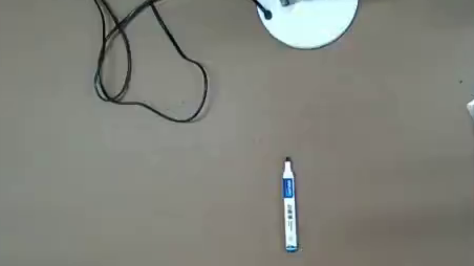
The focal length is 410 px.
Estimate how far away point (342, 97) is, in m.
0.570
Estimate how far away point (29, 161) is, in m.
0.605
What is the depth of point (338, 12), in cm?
54.9
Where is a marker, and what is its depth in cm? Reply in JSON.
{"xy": [287, 178], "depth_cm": 58.0}
